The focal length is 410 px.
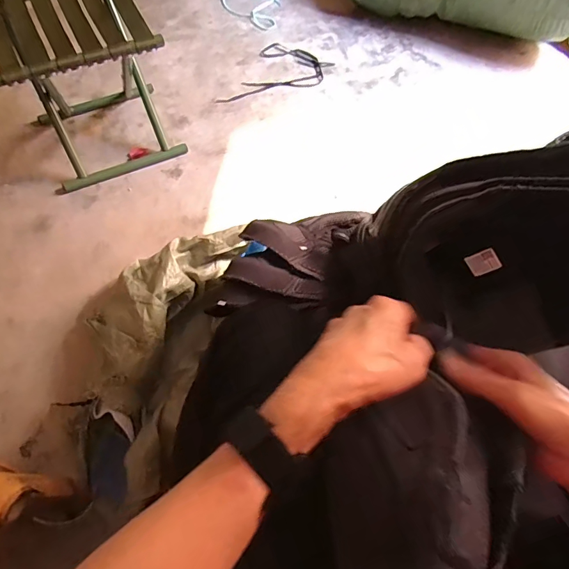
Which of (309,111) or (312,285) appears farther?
(309,111)

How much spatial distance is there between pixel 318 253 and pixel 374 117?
795 millimetres

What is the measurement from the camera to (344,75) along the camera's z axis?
1220 mm

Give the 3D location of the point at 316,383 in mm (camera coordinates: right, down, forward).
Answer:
(18, 56, 235)

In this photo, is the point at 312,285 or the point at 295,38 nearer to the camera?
the point at 312,285

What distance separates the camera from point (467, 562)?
10.40 inches

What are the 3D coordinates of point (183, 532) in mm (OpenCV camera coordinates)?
(-47, 117, 194)

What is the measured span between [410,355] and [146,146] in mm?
978

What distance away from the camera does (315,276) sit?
52.5cm

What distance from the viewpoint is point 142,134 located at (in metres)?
1.06

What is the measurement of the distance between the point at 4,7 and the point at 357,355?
0.99 meters

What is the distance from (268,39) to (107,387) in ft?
3.72

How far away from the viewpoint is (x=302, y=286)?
0.52 meters

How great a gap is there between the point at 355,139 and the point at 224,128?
0.36 meters

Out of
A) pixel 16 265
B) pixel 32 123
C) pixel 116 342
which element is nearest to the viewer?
pixel 116 342

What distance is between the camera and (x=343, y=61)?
1.24 m

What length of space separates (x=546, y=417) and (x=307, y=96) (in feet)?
3.60

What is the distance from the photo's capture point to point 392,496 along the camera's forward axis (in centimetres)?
27.0

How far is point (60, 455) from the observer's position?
714mm

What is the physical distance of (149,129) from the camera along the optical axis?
42.07 inches

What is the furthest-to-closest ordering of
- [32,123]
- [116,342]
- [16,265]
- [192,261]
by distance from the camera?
[32,123]
[16,265]
[192,261]
[116,342]

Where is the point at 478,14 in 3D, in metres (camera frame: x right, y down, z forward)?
(0.565, -0.787, 1.201)

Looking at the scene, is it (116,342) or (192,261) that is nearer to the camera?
(116,342)
